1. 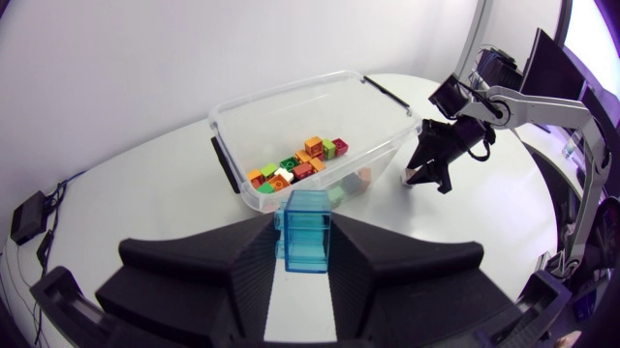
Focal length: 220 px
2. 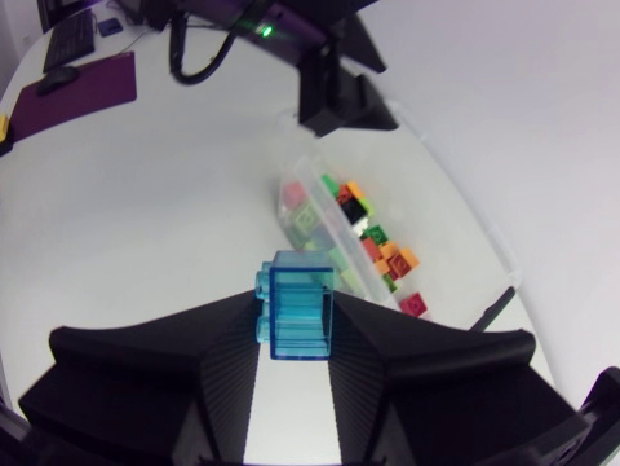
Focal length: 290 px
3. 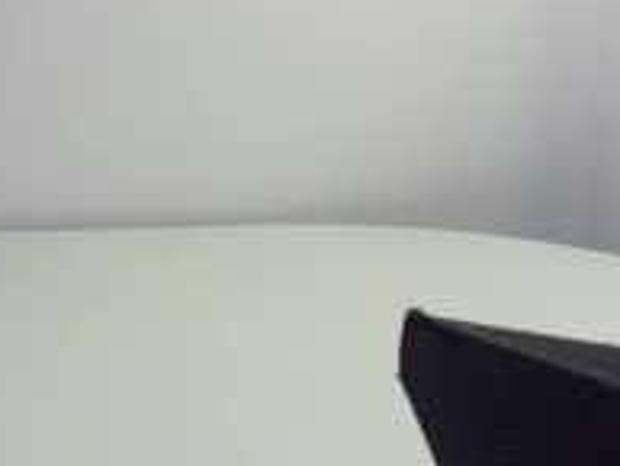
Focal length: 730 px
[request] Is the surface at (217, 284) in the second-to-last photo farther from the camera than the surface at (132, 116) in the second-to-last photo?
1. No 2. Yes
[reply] 1
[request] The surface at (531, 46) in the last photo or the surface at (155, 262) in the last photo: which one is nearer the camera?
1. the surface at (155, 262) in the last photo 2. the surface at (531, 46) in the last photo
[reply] 1
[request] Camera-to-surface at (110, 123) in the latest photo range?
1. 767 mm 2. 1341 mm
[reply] 1
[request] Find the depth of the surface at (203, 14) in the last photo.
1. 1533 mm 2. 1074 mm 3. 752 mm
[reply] 3
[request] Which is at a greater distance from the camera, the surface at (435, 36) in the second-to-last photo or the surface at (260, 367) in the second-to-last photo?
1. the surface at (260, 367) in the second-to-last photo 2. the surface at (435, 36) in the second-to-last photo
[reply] 2
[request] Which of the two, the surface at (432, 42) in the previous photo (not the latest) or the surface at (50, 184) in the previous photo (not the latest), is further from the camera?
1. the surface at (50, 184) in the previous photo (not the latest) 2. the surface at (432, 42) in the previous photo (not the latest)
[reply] 2
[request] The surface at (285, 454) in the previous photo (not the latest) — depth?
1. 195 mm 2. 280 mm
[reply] 2
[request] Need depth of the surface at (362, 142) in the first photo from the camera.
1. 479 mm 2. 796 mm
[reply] 1
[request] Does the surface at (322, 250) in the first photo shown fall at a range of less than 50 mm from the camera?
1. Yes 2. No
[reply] 2
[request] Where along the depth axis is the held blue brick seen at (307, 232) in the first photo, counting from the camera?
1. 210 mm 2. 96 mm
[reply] 2
